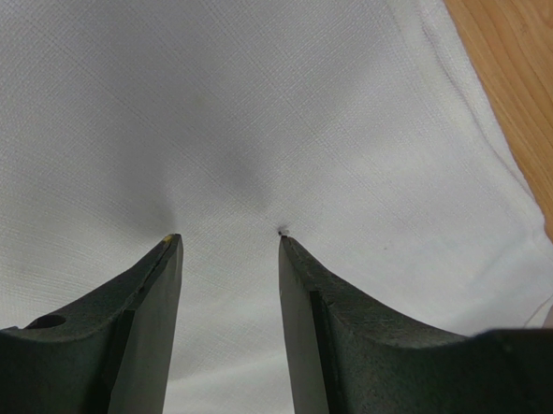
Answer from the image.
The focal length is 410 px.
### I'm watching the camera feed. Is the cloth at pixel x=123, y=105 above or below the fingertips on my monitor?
above

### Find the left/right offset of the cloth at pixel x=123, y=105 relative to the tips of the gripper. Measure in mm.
left by 33 mm

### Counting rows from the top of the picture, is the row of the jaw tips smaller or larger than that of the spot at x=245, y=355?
smaller

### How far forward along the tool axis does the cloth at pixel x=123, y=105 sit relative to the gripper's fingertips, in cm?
1.8 cm

